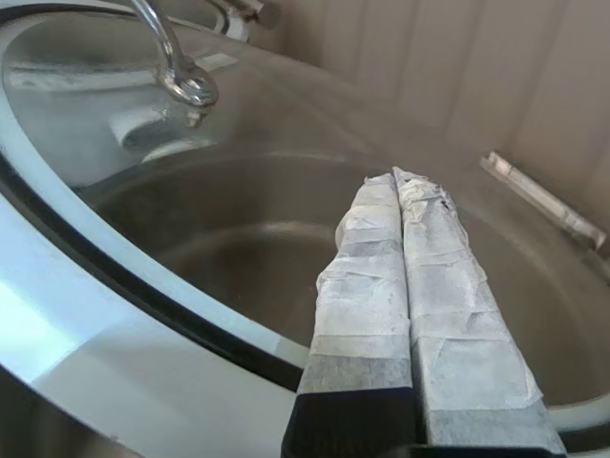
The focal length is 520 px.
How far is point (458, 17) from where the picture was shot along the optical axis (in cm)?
42.8

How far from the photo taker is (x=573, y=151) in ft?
1.223

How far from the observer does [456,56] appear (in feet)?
1.448

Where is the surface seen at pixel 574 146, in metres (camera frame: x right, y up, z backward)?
(0.207, 0.063, -0.372)

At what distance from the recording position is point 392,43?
0.505 meters

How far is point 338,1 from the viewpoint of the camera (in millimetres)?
555

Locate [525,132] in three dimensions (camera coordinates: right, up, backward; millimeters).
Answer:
(182, 80, -405)

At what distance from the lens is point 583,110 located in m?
0.358

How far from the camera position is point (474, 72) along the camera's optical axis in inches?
16.92

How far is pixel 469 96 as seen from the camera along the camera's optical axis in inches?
17.42

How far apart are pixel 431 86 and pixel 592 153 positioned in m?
0.169

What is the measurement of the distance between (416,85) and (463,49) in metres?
0.069

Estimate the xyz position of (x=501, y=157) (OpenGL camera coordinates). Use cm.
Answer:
(16.2, 5.9, -40.9)

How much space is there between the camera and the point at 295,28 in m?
0.651
